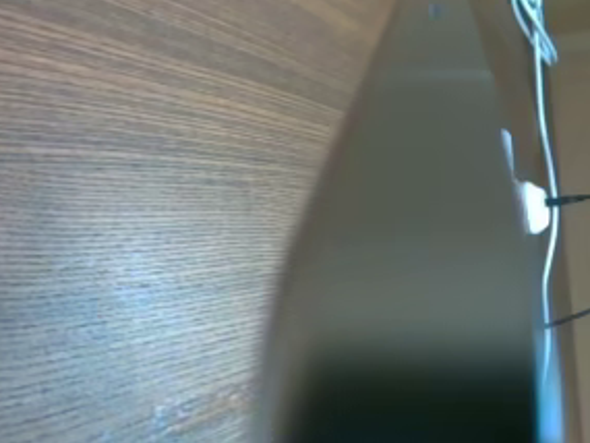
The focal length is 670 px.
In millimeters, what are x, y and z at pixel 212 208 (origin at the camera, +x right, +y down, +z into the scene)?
(-34, -6, 308)

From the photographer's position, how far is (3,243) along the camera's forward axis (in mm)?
227

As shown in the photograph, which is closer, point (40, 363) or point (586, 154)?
point (40, 363)

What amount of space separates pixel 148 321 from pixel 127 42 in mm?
108

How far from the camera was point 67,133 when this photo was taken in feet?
0.82

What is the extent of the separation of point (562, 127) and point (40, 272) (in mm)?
890

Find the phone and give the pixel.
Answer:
[427, 311]

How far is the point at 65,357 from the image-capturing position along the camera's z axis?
0.786 ft

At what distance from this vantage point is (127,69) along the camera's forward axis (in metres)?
0.28

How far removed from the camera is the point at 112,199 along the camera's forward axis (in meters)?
0.26

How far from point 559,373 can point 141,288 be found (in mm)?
799

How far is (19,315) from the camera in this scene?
0.750 ft

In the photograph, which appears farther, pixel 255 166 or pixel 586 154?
pixel 586 154

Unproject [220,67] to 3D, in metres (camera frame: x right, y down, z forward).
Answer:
(-0.032, -0.071, 0.322)

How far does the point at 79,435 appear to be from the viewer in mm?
240

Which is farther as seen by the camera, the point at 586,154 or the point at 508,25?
the point at 586,154

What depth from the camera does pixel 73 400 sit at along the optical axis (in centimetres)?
24.1

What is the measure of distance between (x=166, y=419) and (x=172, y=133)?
0.11 meters
